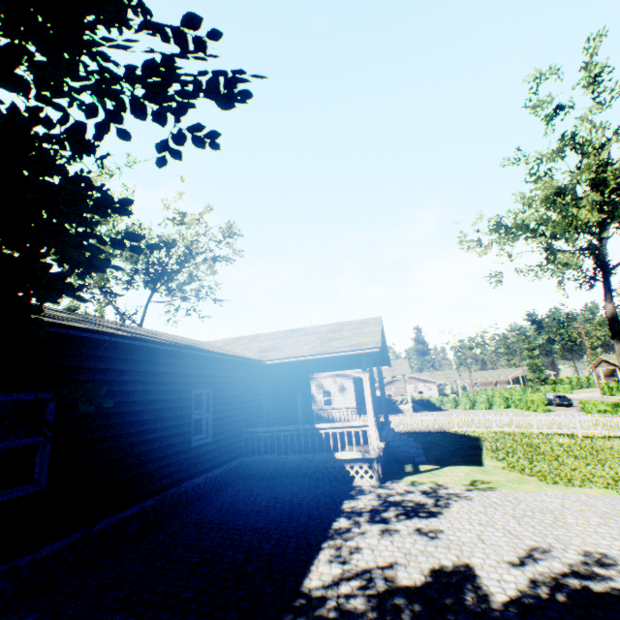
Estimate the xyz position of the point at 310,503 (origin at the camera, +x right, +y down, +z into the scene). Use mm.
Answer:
(13, 5187, 8320)

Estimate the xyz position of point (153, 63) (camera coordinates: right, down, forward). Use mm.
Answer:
(-863, -1359, 1709)

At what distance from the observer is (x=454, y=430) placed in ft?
69.0

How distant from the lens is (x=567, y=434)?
2077 centimetres

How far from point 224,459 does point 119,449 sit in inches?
172

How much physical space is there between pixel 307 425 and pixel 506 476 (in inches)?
277

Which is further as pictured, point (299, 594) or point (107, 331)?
point (107, 331)

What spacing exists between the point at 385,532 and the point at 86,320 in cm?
865

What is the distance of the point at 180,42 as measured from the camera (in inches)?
68.6

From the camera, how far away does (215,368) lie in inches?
423

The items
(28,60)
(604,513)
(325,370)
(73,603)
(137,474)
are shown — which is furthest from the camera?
(325,370)

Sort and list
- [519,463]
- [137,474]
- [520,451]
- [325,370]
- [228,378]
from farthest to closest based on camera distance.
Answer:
[325,370], [520,451], [519,463], [228,378], [137,474]

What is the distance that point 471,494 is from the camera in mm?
8992

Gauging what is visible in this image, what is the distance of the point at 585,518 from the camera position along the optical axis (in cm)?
736

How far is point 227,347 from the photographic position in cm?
1555

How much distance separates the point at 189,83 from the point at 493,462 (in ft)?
50.4

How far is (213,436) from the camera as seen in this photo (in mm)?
10047

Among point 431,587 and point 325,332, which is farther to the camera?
point 325,332

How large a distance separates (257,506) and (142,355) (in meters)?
4.90

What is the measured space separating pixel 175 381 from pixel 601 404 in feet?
102

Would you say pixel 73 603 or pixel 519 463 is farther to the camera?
pixel 519 463

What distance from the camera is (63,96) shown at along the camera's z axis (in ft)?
4.38

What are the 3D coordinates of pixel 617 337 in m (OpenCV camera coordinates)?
(19.08, 1.71, 19.23)
